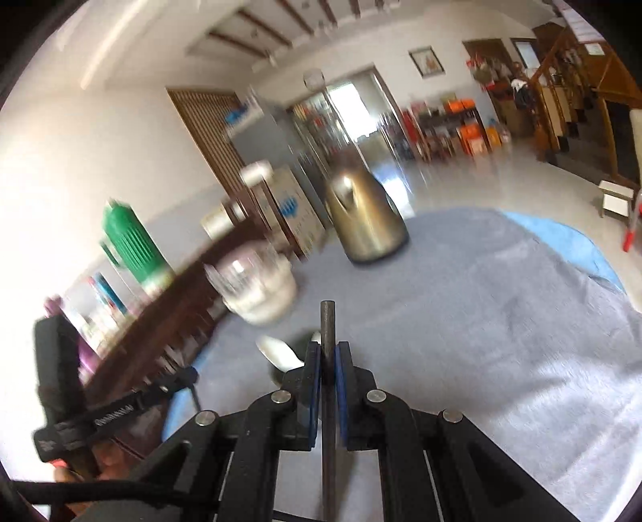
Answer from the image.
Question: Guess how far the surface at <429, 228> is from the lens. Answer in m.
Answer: Approx. 0.552 metres.

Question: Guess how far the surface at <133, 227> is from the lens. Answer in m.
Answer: Approx. 0.591 metres.

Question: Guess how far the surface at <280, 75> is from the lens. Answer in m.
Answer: Approx. 3.255 metres.

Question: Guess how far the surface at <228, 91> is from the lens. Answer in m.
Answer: Approx. 2.781 metres.

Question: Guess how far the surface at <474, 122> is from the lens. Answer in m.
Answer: Approx. 2.717 metres.

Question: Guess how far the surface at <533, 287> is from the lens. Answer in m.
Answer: Approx. 0.257 metres.

